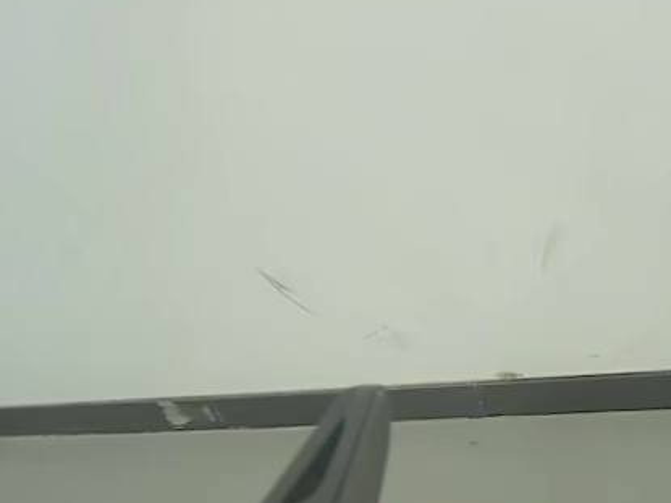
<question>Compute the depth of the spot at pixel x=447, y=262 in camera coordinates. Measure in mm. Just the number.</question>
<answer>693</answer>
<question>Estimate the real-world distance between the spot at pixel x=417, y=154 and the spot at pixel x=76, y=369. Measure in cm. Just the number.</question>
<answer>50.7</answer>
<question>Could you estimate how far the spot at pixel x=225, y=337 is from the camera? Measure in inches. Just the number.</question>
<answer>33.0</answer>
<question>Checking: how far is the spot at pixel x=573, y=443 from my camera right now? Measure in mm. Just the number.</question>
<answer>704</answer>
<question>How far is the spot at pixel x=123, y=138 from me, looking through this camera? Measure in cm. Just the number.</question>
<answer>73.7</answer>
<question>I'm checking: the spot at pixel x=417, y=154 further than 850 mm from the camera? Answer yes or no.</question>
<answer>no</answer>
